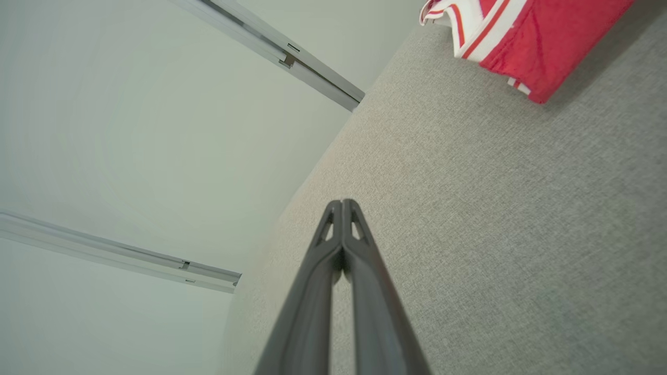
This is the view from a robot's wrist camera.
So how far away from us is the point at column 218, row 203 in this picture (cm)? 100.1 centimetres
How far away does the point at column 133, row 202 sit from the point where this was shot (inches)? 37.6 inches
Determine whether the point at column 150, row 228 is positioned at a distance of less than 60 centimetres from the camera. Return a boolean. False
